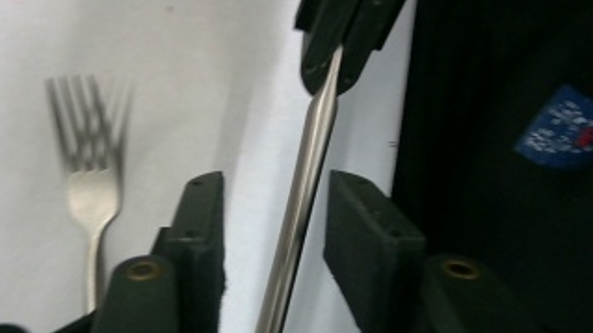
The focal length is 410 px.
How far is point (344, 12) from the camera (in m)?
0.12
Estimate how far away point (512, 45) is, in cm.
23.6
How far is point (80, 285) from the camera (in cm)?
16.9
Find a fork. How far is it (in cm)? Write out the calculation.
Pixel: (92, 151)
Edge pixels: (67, 195), (122, 186)
Size in pixels = sqrt((122 - 67)^2 + (195 - 186)^2) = 56 px
Physical size ≈ 2.4 cm
Depth = focal length * physical size / size in pixels = 410 * 2.4 / 56 = 17.6 cm
